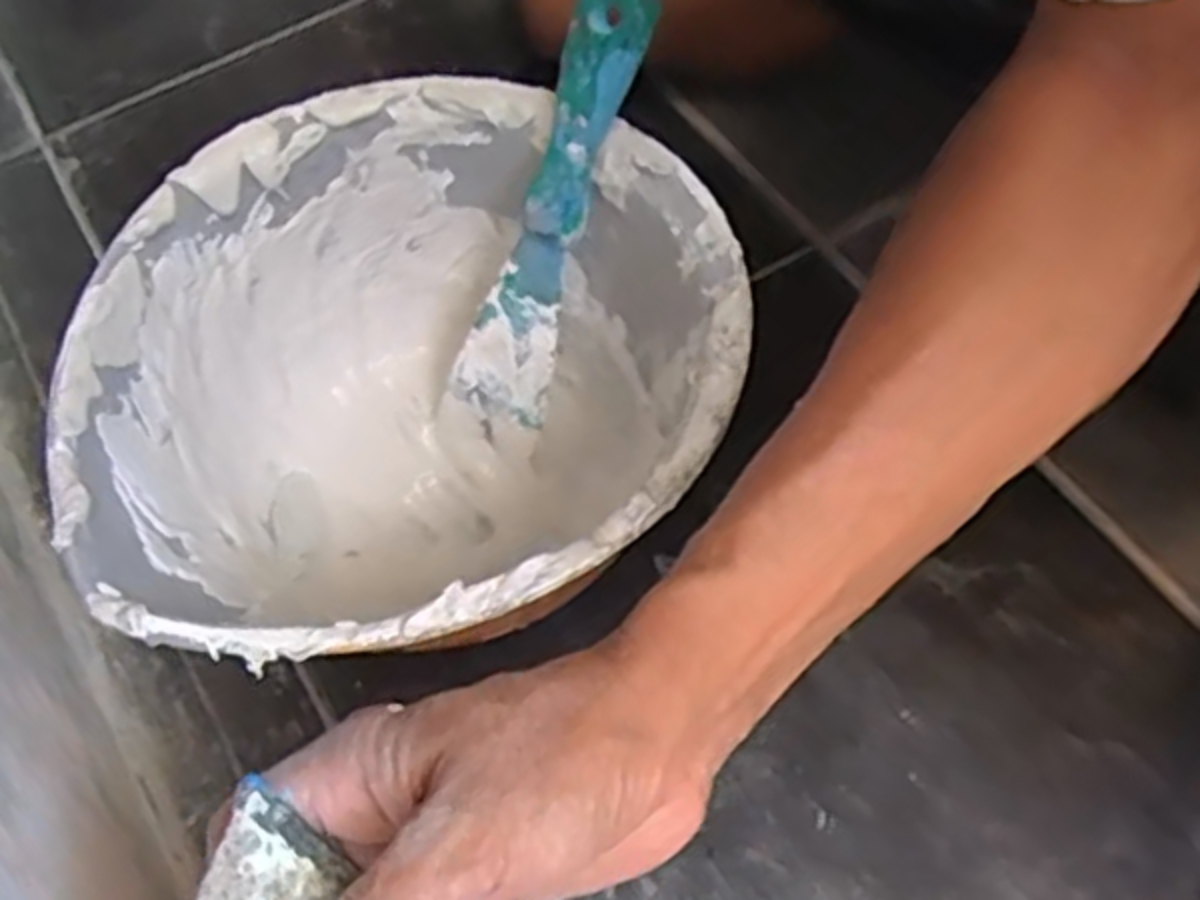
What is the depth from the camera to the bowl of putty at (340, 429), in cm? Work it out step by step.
Opposite edges: (49, 380), (746, 380)
Real size parallel to the image plane ≈ 26.4 cm
Size in the image = 746 - 49 = 697 px
Focal length ≈ 1150 px
Depth = focal length · real size / size in the image = 1150 · 26.4 / 697 = 43.6 cm
